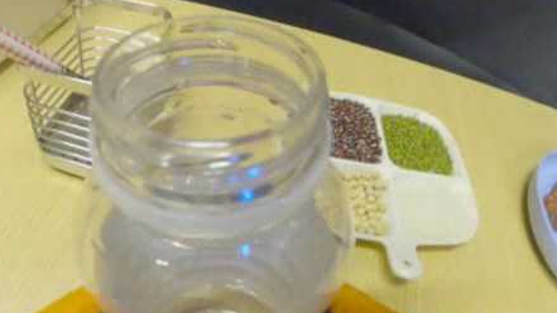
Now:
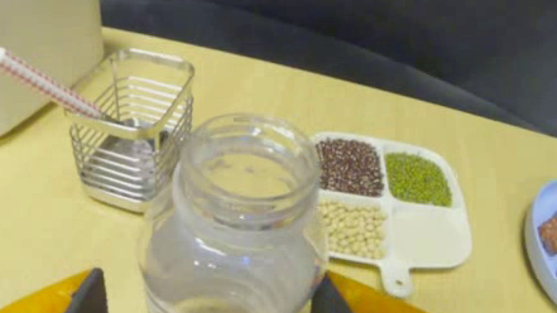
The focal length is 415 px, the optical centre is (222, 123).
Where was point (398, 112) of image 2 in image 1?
[389, 72]
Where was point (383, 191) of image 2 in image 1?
[381, 156]
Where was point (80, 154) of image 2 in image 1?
[37, 117]
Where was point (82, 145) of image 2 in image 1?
[40, 106]
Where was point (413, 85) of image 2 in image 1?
[398, 46]
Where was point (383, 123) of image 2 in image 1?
[375, 82]
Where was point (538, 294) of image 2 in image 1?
[544, 274]
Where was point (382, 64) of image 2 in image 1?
[365, 24]
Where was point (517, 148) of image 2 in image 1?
[512, 116]
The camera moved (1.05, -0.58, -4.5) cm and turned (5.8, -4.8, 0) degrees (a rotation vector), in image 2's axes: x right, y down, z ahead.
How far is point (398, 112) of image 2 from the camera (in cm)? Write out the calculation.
Same point in image 1: (389, 72)
Lens distortion: too large to triangulate
Depth by eye ≈ 45.2 cm
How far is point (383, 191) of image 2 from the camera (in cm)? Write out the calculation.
Same point in image 1: (381, 156)
Lens distortion: too large to triangulate
Depth by eye ≈ 32.0 cm
